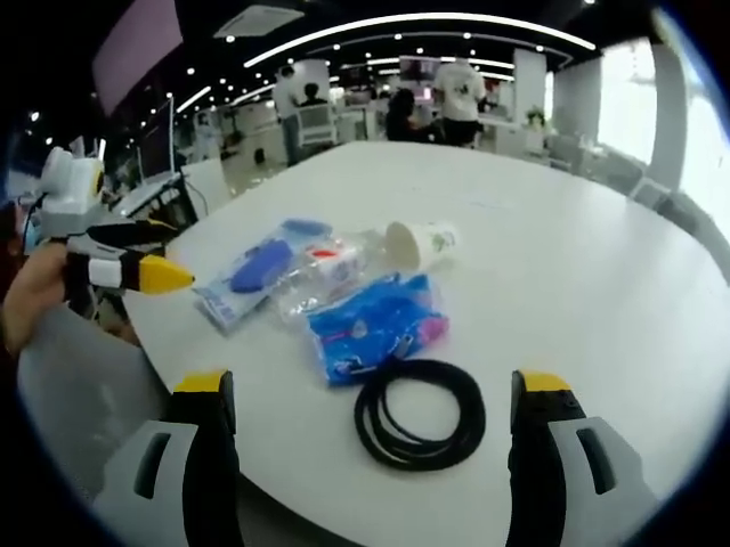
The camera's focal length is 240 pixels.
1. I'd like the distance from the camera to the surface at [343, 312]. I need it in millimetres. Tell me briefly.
Approximately 218mm.
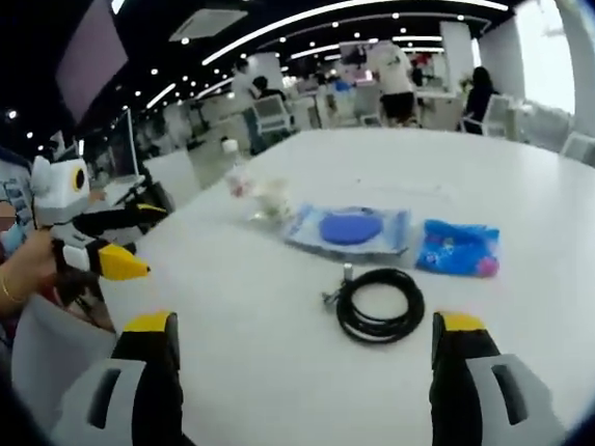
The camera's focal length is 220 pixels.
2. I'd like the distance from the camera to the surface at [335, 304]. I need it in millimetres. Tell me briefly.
Approximately 259mm.
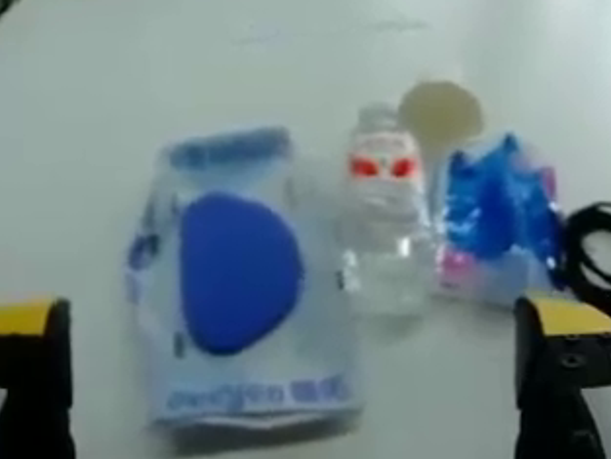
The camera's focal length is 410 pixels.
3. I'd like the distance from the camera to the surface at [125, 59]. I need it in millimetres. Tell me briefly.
Approximately 445mm.
